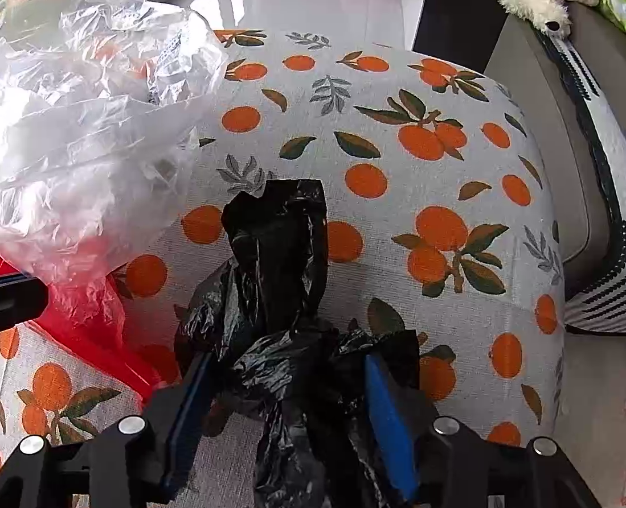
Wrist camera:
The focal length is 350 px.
Tell me how much more distant the tablecloth at (432, 145) is than the crumpled black plastic bag at (282, 338). Answer in centimeters.
Answer:
The tablecloth at (432, 145) sits 7.4 centimeters further back.
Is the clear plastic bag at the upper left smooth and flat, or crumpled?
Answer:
Crumpled
Check whether point (224, 39) lies at a greater depth than point (487, 448). Reply YES or NO.
Answer:
YES
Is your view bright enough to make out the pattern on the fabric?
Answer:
Yes, the scene is well lit and the printed pattern is easy to make out.
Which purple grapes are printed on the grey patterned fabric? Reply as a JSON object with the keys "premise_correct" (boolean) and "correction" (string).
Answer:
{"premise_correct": false, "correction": "The fabric is printed with orange fruit and leaves, not purple grapes."}
